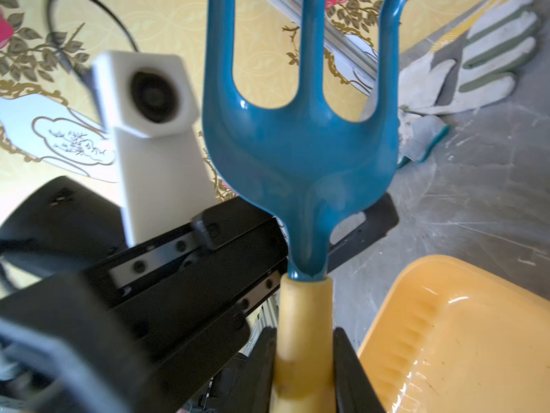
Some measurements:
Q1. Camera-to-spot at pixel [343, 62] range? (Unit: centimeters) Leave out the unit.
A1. 64.3

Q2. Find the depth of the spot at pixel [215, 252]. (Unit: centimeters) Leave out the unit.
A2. 12.8

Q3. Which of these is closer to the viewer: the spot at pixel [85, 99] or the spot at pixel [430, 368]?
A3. spot at pixel [430, 368]

